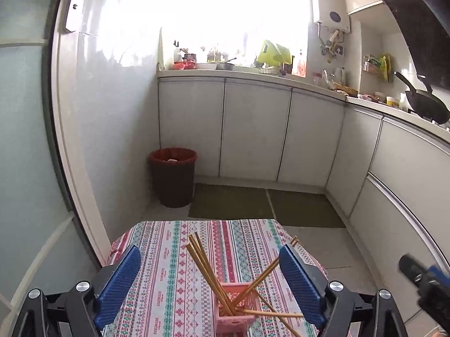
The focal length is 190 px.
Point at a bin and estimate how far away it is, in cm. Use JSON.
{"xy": [171, 166], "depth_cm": 98.2}
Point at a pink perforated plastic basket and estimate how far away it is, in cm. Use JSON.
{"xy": [241, 322], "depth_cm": 29.0}
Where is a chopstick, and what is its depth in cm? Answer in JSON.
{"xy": [239, 297], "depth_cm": 32.8}
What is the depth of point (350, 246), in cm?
86.6
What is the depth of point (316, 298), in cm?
6.7
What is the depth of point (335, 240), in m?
0.91
